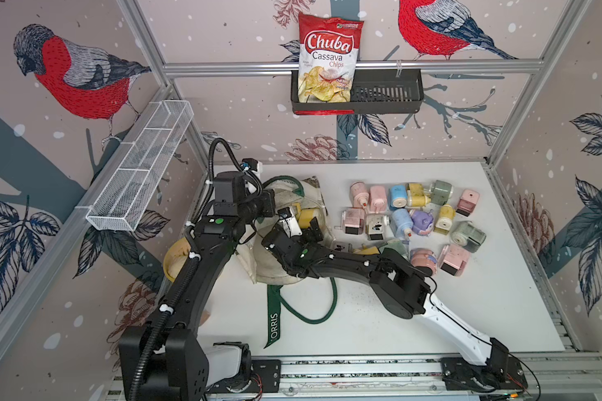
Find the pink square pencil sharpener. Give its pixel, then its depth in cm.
(467, 201), 103.4 cm
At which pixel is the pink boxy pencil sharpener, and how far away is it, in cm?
(455, 259), 89.8 cm
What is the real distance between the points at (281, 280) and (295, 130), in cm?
57.4
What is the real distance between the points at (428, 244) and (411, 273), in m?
0.389
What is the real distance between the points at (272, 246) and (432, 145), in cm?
79.8
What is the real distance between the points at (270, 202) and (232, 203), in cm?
12.5
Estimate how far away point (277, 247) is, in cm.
75.9
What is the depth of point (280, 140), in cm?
120.9
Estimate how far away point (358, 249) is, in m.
0.948
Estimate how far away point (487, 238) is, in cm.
94.9
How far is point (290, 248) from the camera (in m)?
0.774
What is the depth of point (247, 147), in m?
1.226
